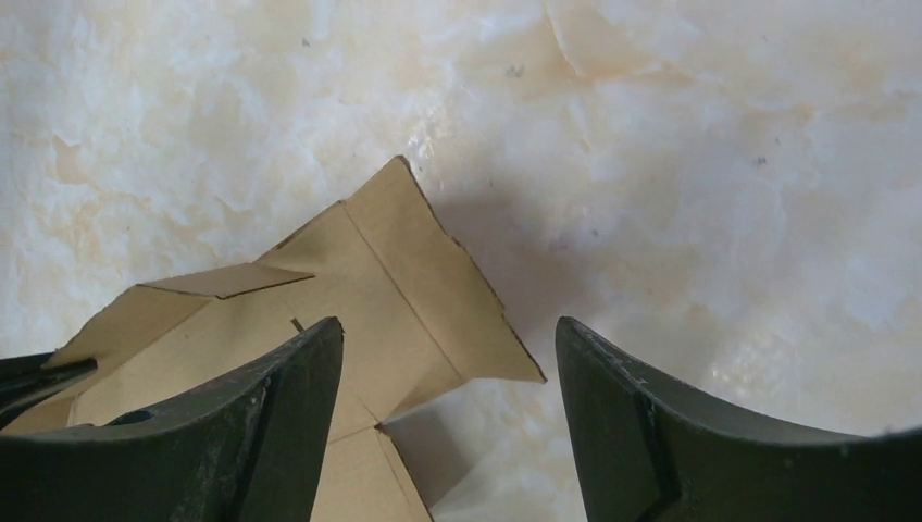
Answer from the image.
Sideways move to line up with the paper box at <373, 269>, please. left 3 cm
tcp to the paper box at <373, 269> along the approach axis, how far about 5 cm
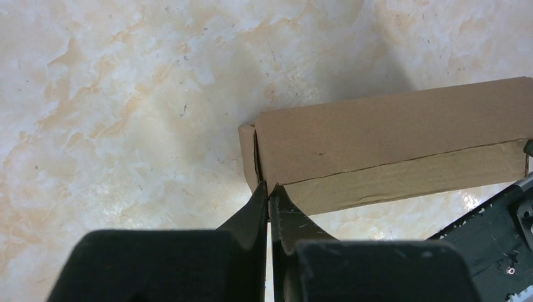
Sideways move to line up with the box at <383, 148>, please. right 6 cm
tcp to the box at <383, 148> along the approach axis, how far about 1 cm
